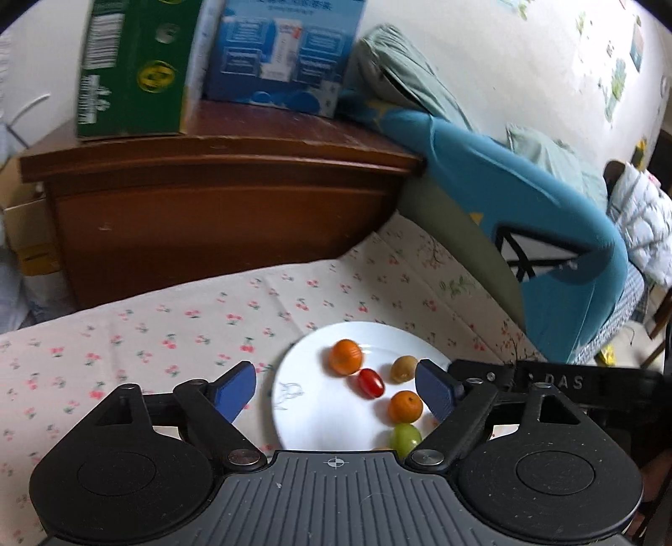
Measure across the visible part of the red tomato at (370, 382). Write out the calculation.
Real size ≈ 3.1 cm
Endpoints: (359, 371), (382, 394)
Size in the image = sqrt((382 - 359)^2 + (394 - 371)^2) = 33 px
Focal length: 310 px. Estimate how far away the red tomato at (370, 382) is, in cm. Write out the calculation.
Depth = focal length * real size / size in the image = 310 * 3.1 / 33 = 29.1 cm
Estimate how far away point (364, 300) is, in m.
0.399
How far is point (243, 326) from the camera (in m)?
0.311
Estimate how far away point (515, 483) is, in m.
0.046
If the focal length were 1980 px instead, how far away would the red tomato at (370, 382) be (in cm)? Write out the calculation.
Depth = focal length * real size / size in the image = 1980 * 3.1 / 33 = 186.0 cm
